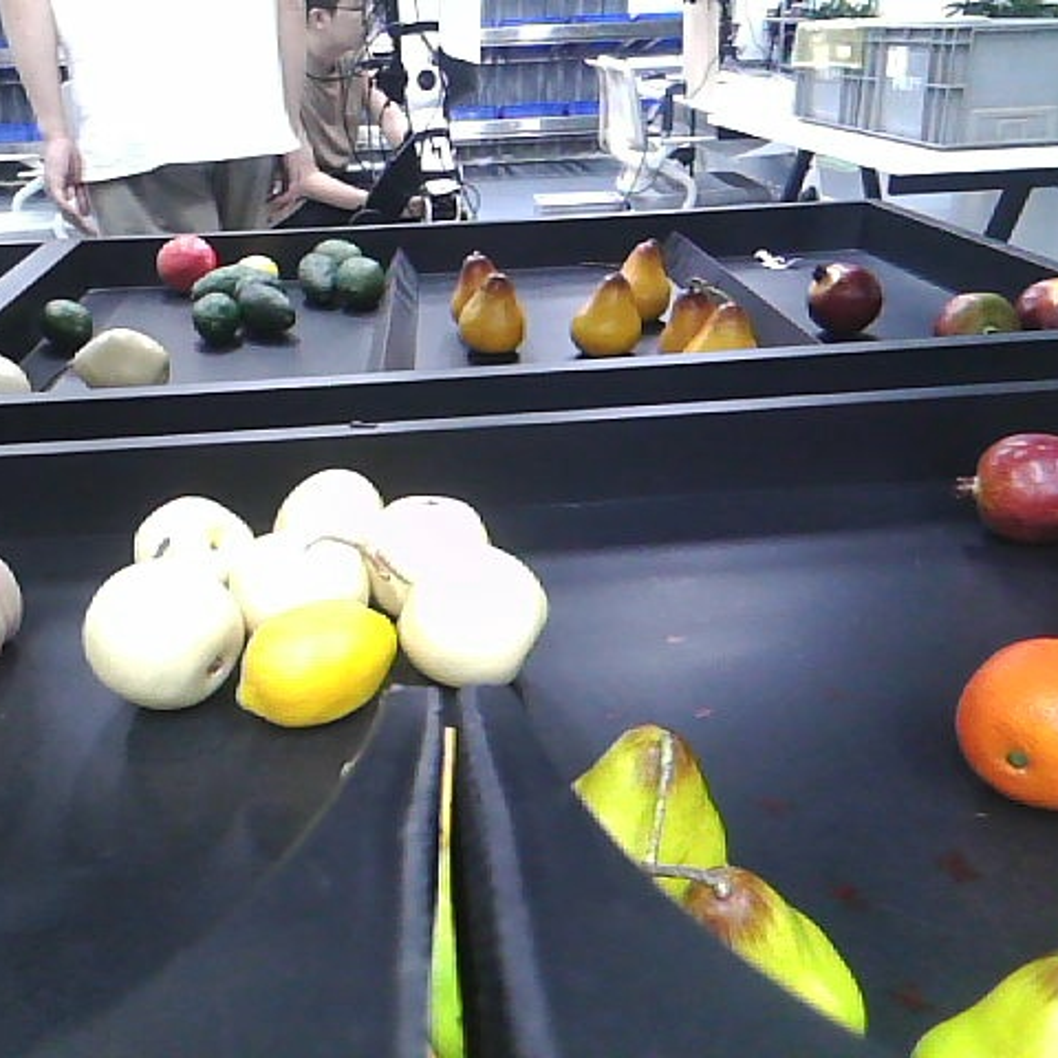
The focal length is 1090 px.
The green apple lands on which side, left or right, if the image is flipped top-to-bottom? Left
Would cropping away the right half of the photo leave the lemon in it? Yes
Which way should the gripper drift, right or left, to bump into the green apple? Left
When the lemon is spotted after the yellow-green pear during a straight side-to-side glance across the photo, toward which side, left or right, is the glance moving? Left
